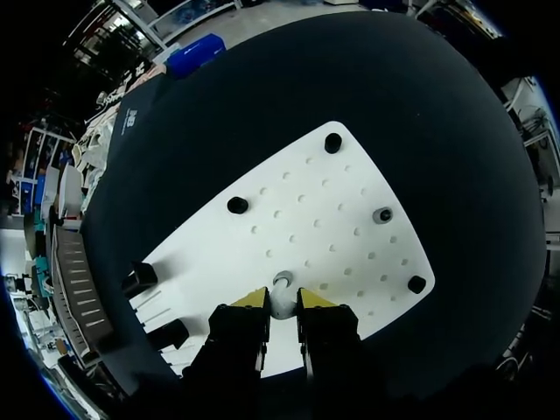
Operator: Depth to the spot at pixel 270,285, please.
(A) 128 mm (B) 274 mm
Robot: A
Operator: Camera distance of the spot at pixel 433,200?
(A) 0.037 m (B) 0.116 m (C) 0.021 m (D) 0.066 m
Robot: B
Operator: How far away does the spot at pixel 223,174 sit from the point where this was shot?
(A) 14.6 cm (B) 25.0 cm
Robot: A
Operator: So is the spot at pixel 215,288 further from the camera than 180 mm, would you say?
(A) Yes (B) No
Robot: B
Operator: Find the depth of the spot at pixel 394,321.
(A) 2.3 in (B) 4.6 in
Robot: B
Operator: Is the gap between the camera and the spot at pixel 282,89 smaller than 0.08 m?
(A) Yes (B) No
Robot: B
